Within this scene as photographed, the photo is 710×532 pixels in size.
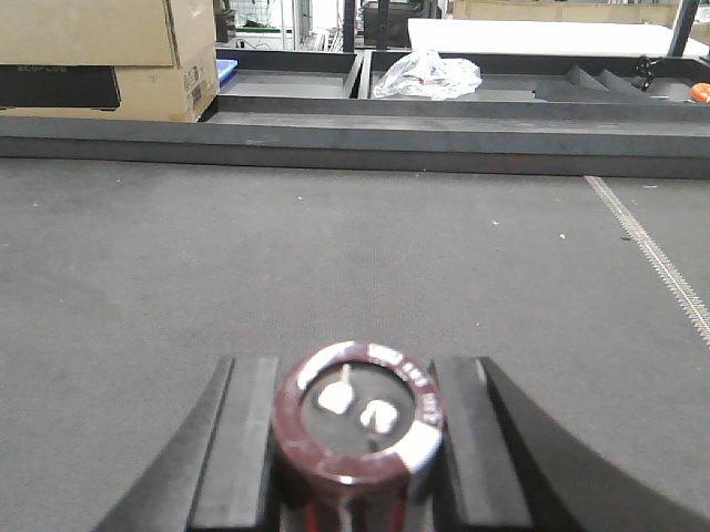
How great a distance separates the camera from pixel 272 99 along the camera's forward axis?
46.60 inches

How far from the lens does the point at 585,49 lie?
2.018 meters

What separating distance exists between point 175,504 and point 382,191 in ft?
2.860

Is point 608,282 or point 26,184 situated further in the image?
point 26,184

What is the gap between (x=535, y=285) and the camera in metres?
0.701

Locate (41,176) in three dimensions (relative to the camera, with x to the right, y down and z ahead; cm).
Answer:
(-56.9, -13.2, 101.0)

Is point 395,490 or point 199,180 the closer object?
point 395,490

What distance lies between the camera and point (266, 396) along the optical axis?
0.313 feet

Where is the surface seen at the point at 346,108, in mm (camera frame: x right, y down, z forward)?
(-19, -305, 1187)

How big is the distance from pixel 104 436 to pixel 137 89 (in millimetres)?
624

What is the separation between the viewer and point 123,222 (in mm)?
862

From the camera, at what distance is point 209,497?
0.251ft

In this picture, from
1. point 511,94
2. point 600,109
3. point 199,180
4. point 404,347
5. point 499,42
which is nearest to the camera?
point 404,347

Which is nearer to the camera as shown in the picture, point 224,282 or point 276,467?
point 276,467

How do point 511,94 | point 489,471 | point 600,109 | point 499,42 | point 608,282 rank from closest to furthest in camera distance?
point 489,471, point 608,282, point 600,109, point 511,94, point 499,42

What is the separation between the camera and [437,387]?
9.6 centimetres

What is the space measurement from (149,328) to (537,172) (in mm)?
675

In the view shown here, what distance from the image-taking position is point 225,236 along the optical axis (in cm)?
82.3

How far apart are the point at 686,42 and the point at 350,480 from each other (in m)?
2.224

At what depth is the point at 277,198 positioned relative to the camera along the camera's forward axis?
0.919m

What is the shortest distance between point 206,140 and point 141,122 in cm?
10.6

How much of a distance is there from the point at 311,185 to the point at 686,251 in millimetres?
572

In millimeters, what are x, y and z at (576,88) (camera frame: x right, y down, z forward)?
(612, -450, 1547)
